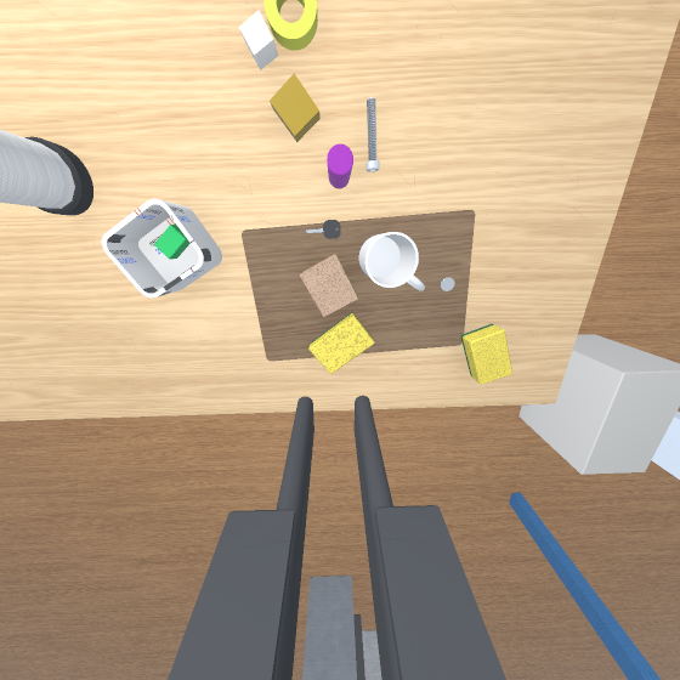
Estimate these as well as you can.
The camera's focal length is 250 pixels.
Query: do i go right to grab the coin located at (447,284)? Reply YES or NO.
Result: YES.
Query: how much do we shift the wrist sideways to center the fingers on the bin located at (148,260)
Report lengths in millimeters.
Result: Left by 287 mm.
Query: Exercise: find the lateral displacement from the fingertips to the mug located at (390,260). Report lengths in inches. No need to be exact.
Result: Right by 4 in.
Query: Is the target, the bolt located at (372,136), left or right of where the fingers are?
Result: Right.
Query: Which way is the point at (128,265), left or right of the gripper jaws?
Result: Left.
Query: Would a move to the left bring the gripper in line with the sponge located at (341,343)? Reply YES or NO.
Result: NO.
